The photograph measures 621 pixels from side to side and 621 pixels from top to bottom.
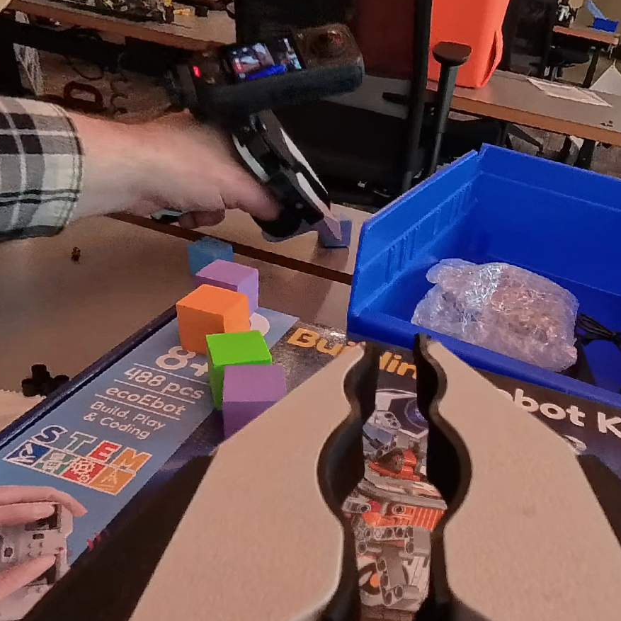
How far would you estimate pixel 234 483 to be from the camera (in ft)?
0.287

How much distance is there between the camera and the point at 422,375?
123mm

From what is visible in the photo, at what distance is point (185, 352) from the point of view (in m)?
0.300

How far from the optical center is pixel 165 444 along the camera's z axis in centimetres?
23.9

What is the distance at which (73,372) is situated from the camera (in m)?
0.373

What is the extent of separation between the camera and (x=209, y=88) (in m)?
0.408

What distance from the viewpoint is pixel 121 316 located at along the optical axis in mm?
433

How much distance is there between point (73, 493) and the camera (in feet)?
0.702

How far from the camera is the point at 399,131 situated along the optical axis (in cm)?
150.0
